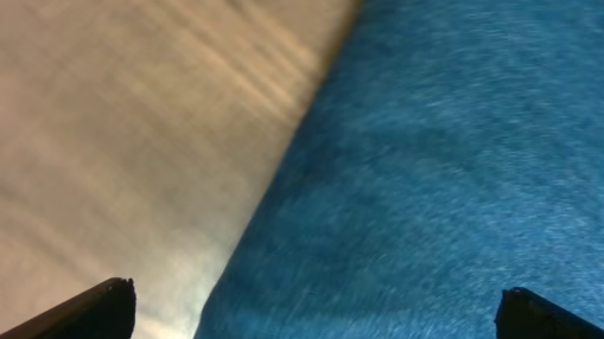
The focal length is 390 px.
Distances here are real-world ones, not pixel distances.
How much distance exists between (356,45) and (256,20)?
5.4 cm

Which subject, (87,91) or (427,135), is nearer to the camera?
(427,135)

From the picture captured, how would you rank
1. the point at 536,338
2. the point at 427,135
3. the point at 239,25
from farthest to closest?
the point at 239,25 > the point at 427,135 > the point at 536,338

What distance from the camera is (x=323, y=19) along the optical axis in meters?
0.19

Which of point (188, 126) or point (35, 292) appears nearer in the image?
point (188, 126)

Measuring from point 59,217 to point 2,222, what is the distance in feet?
0.12

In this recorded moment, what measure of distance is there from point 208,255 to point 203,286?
1.9 centimetres

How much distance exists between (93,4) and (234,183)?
0.12 m

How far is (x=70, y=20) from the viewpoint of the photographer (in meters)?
0.21

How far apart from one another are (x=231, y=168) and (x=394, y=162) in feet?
0.29

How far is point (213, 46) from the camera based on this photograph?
20.3cm

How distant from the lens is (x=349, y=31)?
192 millimetres

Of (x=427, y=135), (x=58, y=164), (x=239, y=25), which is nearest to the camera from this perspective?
(x=427, y=135)

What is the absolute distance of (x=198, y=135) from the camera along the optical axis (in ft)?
0.69

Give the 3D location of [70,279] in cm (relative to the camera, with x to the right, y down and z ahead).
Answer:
(-13.5, 6.4, 23.1)

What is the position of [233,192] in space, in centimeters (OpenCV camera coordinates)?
(-3.7, 1.2, 21.2)

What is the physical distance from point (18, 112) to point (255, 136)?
0.446ft

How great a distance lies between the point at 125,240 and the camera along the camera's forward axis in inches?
8.81

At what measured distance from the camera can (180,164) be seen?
0.21 metres

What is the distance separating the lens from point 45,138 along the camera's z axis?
0.22 meters

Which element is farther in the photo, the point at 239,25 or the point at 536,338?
the point at 239,25

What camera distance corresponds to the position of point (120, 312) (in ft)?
0.30

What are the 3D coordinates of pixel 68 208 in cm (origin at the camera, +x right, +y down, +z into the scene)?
(-13.3, 2.2, 22.5)
